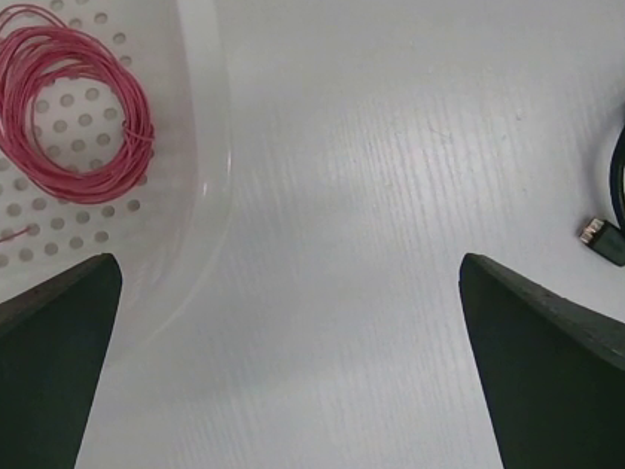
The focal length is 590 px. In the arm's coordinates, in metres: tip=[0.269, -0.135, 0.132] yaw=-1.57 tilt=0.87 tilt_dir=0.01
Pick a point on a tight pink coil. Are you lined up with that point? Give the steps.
Tight pink coil: at (40, 54)
Going straight down, the gripper lands at: (292, 233)
Offset right in the picture ≈ -0.110 m
Offset up in the picture ≈ 0.079 m
Picture right, in the arm's axes = (cos(yaw), sin(yaw)) = (cos(-1.57), sin(-1.57)) = (0.001, -1.000)
Picture up, in the arm's axes = (-sin(yaw), cos(yaw)) = (1.000, 0.001)
Move = offset right * picture right + offset up * picture up = -0.110 * (0.001, -1.000) + 0.079 * (1.000, 0.001) = (0.079, 0.110) m
New position = tip + move = (0.269, -0.135) + (0.079, 0.110) = (0.348, -0.025) m
Distance to move = sqrt(0.079^2 + 0.110^2) = 0.135 m
Lined up (within 0.02 m)? 0.135 >= 0.02, so no
